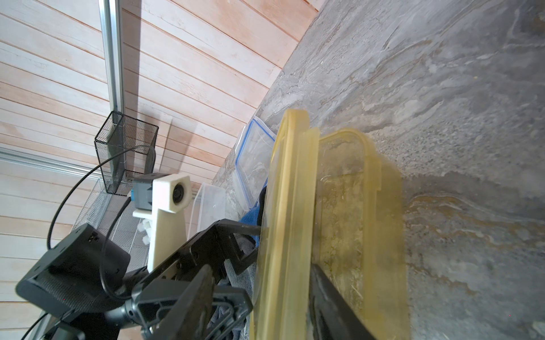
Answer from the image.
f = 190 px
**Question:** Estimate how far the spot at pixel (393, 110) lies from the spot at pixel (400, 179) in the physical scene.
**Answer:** 6.9 centimetres

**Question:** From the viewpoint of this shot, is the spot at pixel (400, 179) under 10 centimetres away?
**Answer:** no

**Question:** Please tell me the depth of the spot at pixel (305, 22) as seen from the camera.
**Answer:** 43.3 centimetres

